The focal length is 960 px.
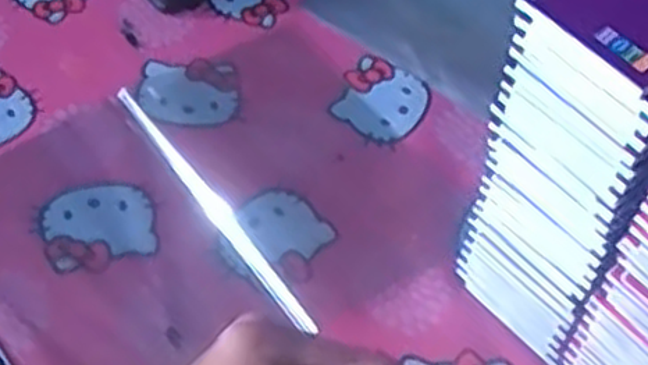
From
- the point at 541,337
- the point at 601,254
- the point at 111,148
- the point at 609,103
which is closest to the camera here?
the point at 609,103

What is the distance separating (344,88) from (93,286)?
0.859 feet

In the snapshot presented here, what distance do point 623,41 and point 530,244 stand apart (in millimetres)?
159

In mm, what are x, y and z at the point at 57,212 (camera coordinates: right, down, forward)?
(-190, 21, 682)

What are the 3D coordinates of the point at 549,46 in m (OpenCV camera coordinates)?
(0.116, -0.070, 0.495)

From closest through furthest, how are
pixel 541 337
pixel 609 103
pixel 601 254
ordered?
pixel 609 103, pixel 601 254, pixel 541 337

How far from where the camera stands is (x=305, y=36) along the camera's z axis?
82.1cm

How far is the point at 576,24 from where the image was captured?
481mm

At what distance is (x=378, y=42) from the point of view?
0.837m

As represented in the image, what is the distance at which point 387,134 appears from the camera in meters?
0.757

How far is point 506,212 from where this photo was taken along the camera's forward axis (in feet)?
1.956

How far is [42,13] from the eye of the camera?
815 mm

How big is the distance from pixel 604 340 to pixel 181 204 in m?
0.303

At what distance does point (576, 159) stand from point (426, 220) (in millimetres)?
199

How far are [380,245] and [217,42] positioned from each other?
0.239m

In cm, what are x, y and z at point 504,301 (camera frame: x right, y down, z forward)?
(11.8, 7.8, 64.2)

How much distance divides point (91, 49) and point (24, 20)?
0.234ft

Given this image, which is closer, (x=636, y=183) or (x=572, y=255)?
(x=636, y=183)

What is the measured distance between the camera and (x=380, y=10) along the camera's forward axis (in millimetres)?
856

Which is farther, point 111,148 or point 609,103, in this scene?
point 111,148

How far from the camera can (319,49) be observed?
2.661 feet

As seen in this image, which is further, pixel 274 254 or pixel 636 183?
pixel 274 254

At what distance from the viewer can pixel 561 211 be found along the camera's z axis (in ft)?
1.824
